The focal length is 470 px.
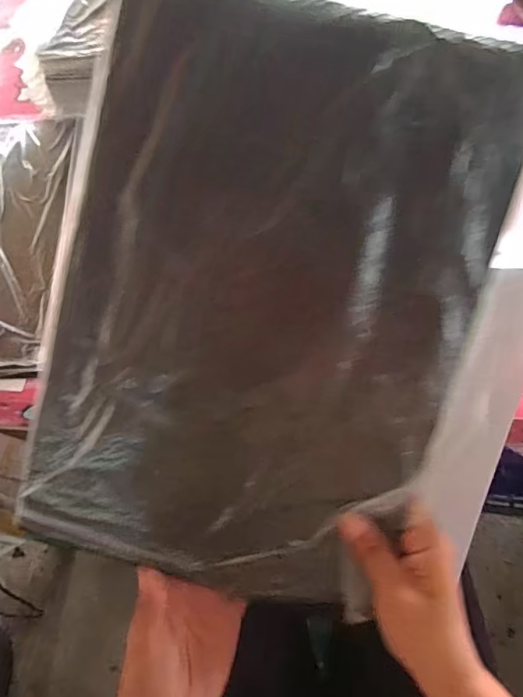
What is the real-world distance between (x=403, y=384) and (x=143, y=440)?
0.561 ft

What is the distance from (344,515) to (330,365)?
3.96 inches

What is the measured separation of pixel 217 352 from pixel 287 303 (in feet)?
0.174

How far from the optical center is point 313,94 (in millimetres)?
256

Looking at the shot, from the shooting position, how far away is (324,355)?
0.939 feet

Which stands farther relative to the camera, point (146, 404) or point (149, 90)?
point (146, 404)

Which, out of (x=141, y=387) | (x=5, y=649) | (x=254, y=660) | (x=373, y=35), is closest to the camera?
(x=373, y=35)

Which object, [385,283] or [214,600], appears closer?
[385,283]

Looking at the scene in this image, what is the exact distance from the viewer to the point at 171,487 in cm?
32.1

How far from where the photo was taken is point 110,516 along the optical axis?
33.3cm

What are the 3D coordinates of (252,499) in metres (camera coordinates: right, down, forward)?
(-0.006, 0.099, 0.318)

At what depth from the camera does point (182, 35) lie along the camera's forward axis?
0.255 m

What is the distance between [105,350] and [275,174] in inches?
6.04

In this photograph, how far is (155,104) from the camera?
269 millimetres

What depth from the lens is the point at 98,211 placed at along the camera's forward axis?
0.933ft

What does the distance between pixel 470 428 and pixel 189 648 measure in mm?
227

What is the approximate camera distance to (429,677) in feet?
0.958

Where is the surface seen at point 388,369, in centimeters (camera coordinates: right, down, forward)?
(7.6, 1.1, 28.4)

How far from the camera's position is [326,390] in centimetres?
28.8

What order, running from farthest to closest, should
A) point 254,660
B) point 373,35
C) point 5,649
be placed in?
point 5,649, point 254,660, point 373,35

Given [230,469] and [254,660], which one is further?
[254,660]

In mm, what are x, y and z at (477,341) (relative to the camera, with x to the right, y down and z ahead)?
(129, -5, 282)

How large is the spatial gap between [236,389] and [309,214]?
0.116 metres
